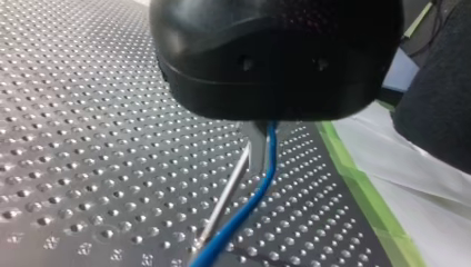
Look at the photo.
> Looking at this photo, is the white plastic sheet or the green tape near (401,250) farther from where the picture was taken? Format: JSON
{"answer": "white plastic sheet"}
